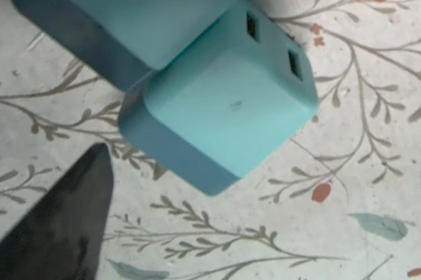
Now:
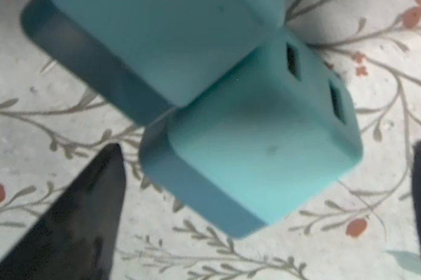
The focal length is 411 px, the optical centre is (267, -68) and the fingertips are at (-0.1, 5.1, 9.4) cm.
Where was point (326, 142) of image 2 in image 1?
[283, 93]
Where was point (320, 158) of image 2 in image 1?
[279, 108]
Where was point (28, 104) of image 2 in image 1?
[11, 88]
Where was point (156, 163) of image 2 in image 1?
[133, 126]
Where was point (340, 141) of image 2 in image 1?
[295, 92]
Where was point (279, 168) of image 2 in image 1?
[243, 121]
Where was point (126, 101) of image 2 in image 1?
[107, 66]
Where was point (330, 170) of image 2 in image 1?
[288, 120]
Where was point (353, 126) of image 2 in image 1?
[309, 84]
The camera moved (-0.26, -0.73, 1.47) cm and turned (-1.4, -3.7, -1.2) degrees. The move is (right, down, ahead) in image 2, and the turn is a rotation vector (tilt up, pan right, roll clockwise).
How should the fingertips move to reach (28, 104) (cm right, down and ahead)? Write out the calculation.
In image 1: (11, 88)
Lens distortion: small
Without the rotation = (11, 88) rotated by (1.4, 3.7, 1.2) degrees = (46, 66)
Parallax in y = 66 - 104 = -38 px
Pixels from centre = 66 - (-68) = 134 px
Depth = (focal length · move down - pixels from centre · move ahead) / parallax = (411 · (-0.73) - 134 · 1.47) / (-38) = (-300.03 - 196.98) / (-38) = -497.01 / (-38) = 13.1 cm
Right of the camera ≈ -7.6 cm
Down from the camera ≈ 5.2 cm
Offset = (right, down, depth) - fingertips = (-7.6, 5.2, 13.1) - (-0.1, 5.1, 9.4) = (-7.5, 0.1, 3.7) cm
Between the fingers? no
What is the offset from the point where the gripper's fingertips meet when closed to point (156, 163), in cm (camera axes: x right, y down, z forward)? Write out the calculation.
In image 1: (133, 126)
Lens distortion: small
Without the rotation = (133, 126) rotated by (1.4, 3.7, 1.2) degrees = (159, 108)
Parallax in y = 108 - 163 = -55 px
Pixels from centre = 108 - (-68) = 176 px
Depth = (focal length · move down - pixels from centre · move ahead) / parallax = (411 · (-0.73) - 176 · 1.47) / (-55) = (-300.03 - 258.72) / (-55) = -558.75 / (-55) = 10.2 cm
Right of the camera ≈ -2.8 cm
Down from the camera ≈ 5.4 cm
Offset = (right, down, depth) - fingertips = (-2.8, 5.4, 10.2) - (-0.1, 5.1, 9.4) = (-2.7, 0.3, 0.8) cm
Between the fingers? maybe
